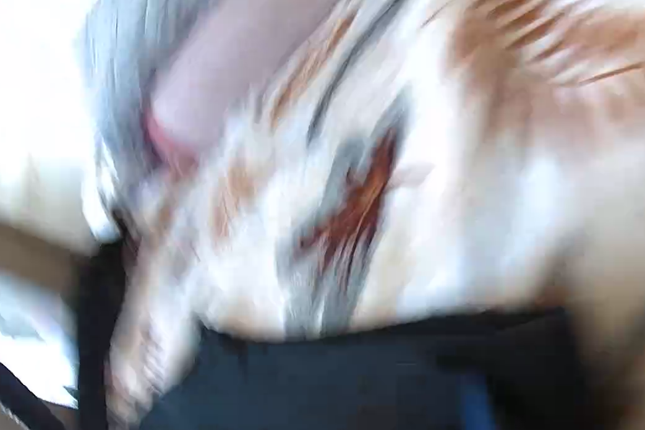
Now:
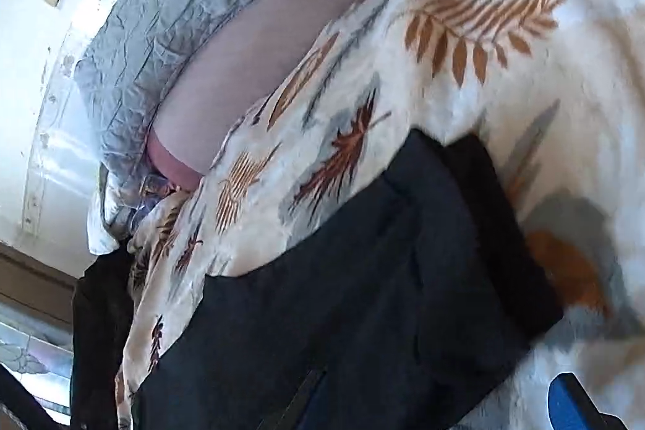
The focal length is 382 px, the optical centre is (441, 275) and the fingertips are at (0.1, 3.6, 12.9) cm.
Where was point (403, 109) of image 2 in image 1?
[447, 178]
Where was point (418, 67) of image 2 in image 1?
[469, 103]
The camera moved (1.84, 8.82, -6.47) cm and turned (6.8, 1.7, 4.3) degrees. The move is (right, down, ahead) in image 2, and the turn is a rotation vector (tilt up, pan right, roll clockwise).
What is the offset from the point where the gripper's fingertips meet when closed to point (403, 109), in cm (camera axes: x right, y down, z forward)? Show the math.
Same point in image 1: (447, 178)
Lens distortion: too large to triangulate
Depth by eye ≈ 23.7 cm
Right of the camera ≈ -2.5 cm
Down from the camera ≈ -11.1 cm
Offset = (right, down, depth) - fingertips = (-2.5, -11.1, 23.7) - (0.1, 3.6, 12.9) = (-2.6, -14.7, 10.8) cm
Between the fingers? no
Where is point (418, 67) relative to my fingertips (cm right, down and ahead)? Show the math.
Same point in image 1: (469, 103)
Lens distortion: too large to triangulate
Depth by eye ≈ 23.8 cm
Right of the camera ≈ -1.6 cm
Down from the camera ≈ -14.6 cm
Offset = (right, down, depth) - fingertips = (-1.6, -14.6, 23.8) - (0.1, 3.6, 12.9) = (-1.7, -18.2, 10.9) cm
Between the fingers? no
